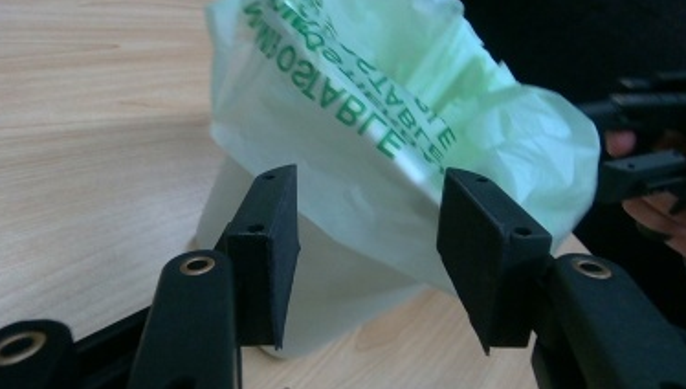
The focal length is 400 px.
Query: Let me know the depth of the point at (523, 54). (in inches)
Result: 45.9 inches
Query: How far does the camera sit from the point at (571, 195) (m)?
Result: 0.147 meters
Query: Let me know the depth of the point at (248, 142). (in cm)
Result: 15.4 centimeters
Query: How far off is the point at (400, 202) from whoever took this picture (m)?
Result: 0.125 meters
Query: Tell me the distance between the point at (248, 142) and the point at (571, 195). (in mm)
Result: 122 millimeters
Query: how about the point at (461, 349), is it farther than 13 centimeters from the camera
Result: Yes
